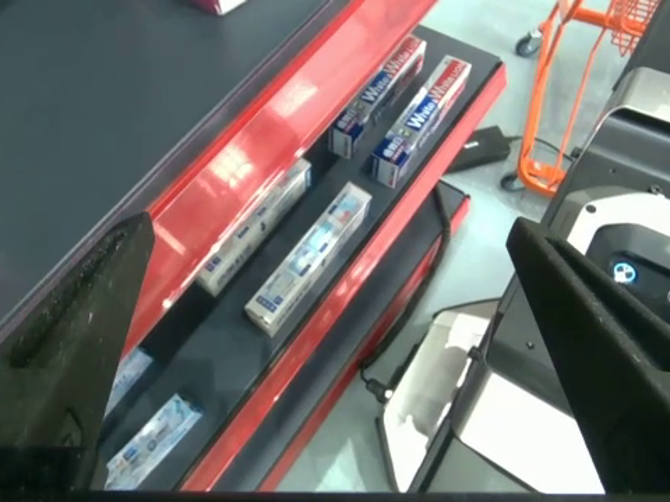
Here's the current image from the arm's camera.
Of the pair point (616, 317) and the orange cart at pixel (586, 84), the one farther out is the orange cart at pixel (586, 84).
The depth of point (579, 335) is 100 millimeters.
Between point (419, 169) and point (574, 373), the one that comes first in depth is point (574, 373).
